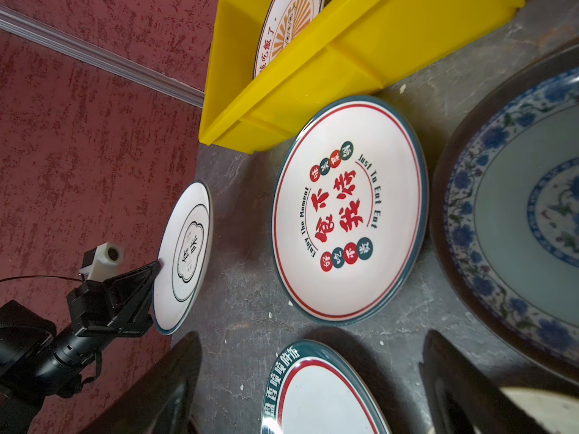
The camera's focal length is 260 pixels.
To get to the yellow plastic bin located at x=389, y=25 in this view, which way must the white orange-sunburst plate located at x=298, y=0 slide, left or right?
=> right
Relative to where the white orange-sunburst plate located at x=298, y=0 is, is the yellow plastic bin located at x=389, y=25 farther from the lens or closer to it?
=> closer
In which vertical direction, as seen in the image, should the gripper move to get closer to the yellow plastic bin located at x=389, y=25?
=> up
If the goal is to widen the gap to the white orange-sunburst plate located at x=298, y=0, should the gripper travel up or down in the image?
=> down
